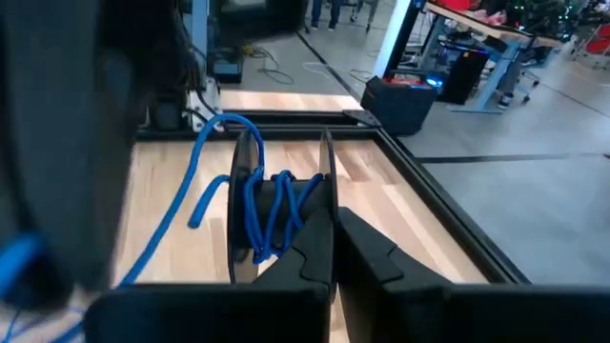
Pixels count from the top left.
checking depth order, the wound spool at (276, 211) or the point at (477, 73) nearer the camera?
The wound spool at (276, 211)

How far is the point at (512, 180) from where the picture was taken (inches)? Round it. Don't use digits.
Eighty-two inches

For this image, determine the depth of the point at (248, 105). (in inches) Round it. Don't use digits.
Twenty-three inches

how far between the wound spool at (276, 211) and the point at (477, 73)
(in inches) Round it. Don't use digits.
One hundred twenty-eight inches

